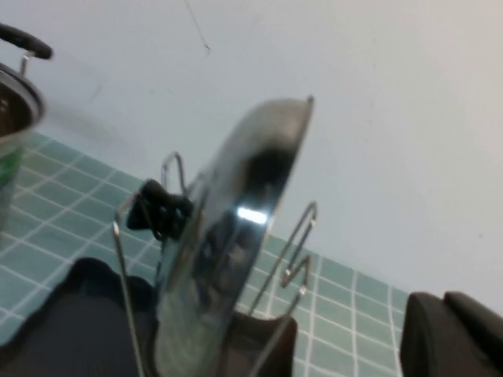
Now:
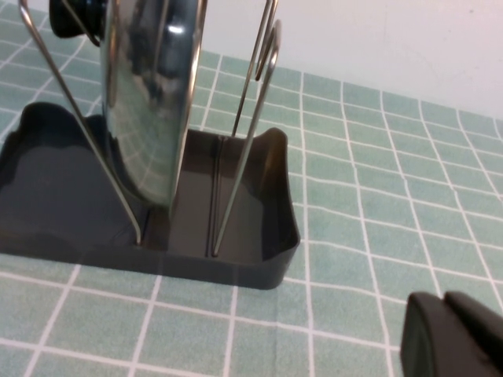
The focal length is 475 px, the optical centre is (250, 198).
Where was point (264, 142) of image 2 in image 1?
[276, 324]
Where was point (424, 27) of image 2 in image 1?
[433, 239]
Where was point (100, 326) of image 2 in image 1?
out of view
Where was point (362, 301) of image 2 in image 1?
out of view
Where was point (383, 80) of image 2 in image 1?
[393, 275]
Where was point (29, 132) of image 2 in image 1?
[73, 280]
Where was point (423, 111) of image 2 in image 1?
hidden
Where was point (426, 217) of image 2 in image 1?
out of view
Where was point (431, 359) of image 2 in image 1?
on the gripper
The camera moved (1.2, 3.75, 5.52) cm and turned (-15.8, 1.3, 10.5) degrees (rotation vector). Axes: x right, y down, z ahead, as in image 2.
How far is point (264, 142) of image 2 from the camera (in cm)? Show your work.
Same point in image 1: (276, 324)
Lens distortion: small
Corrected for the turn = (276, 324) rotated by (15.8, -1.3, -10.5) degrees = (275, 185)
Shift in y = 185 - 142 = 43 px
Pixels from centre = 185 - 198 = -13 px
Depth = (focal length * move down - pixels from centre * move ahead) / shift = (475 * 3.75 - (-13) * 5.52) / 43 = (1781.25 - (-71.76)) / 43 = 1853.01 / 43 = 43.1 cm
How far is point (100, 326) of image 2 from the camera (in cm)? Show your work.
Same point in image 1: out of view, so can't triangulate
Depth by eye ≈ 28.2 cm
